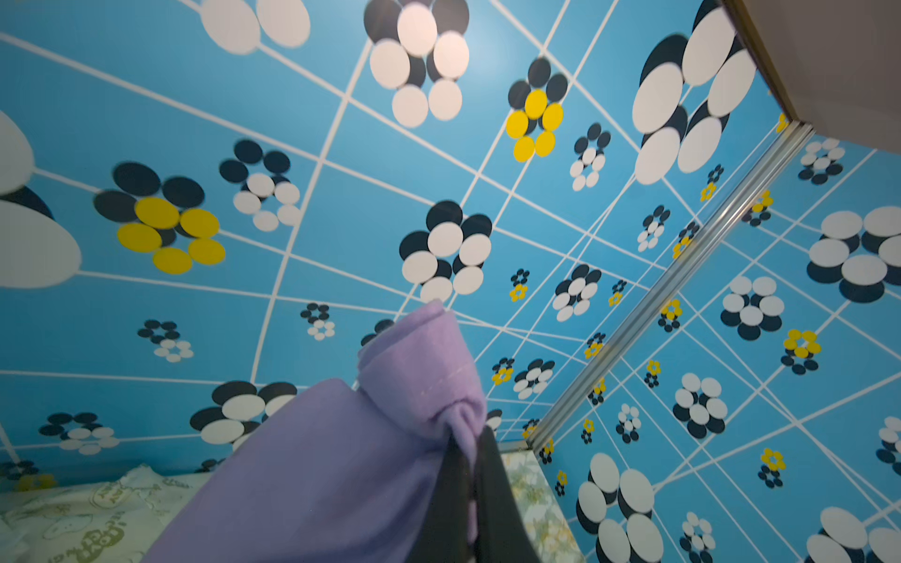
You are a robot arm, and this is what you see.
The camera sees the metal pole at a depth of 62.0cm.
